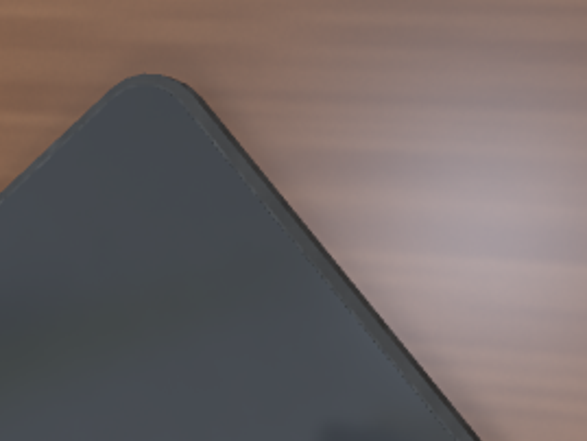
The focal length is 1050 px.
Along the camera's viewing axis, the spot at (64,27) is seven inches out.
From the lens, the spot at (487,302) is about seven inches away.
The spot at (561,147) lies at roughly six inches from the camera.
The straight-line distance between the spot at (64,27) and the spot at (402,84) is two inches.
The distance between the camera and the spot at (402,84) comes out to seven inches.
